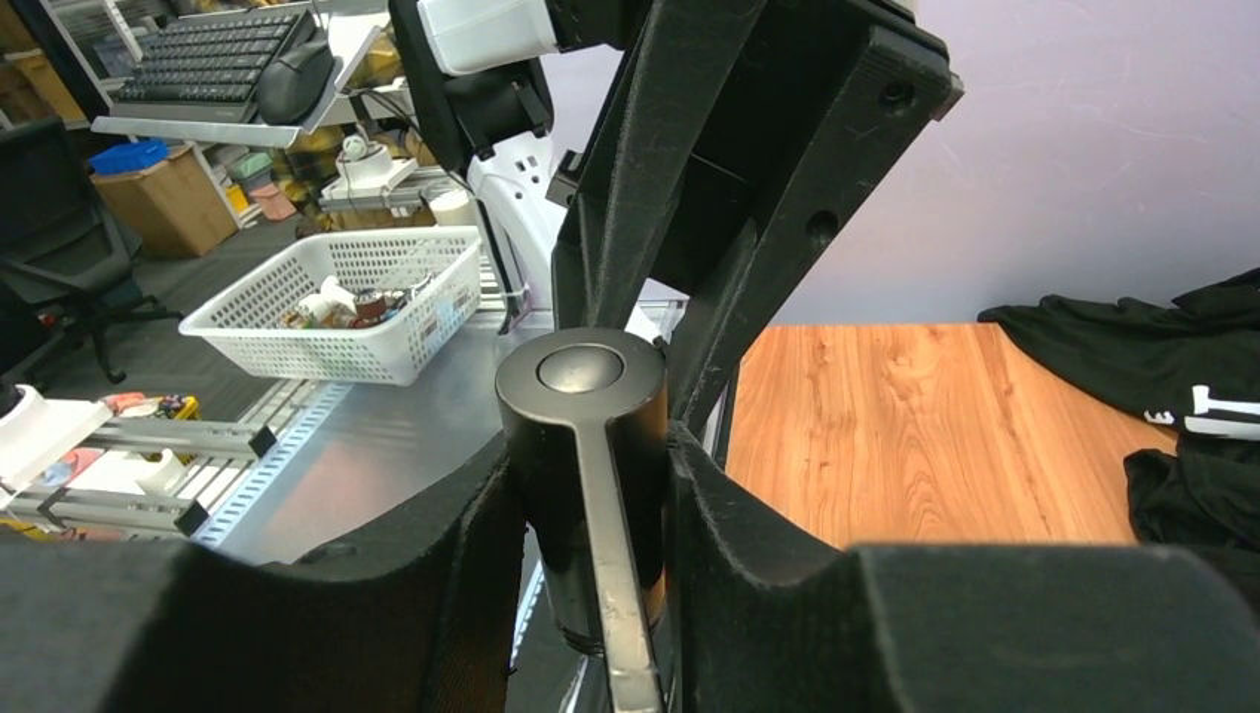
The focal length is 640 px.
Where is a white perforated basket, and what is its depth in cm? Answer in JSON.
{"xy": [382, 352], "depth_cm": 72.9}
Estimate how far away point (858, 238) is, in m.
0.71
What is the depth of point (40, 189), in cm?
243.7
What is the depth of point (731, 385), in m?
0.68
